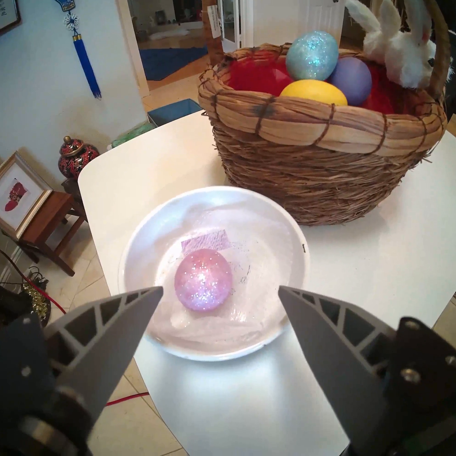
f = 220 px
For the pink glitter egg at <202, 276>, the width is 1.6 inches.
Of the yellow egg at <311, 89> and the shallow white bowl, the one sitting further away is the shallow white bowl.
